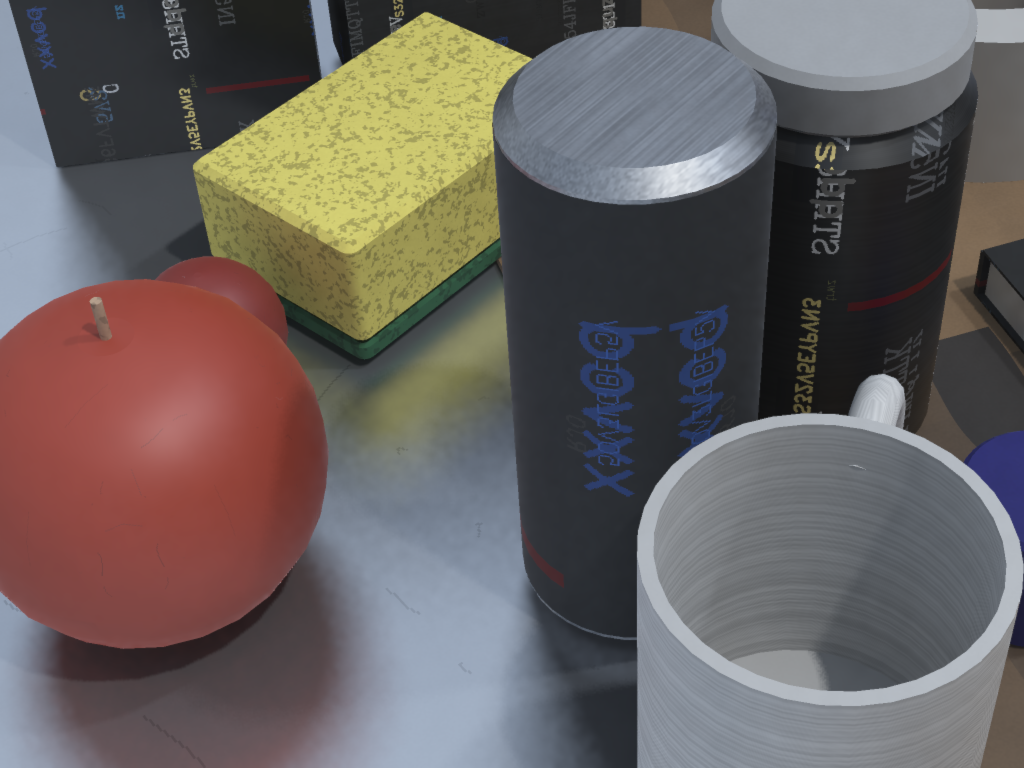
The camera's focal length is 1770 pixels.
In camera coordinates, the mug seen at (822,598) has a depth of 0.381 m.
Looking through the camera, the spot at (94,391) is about 0.365 m away.
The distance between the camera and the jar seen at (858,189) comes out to 0.369 m.
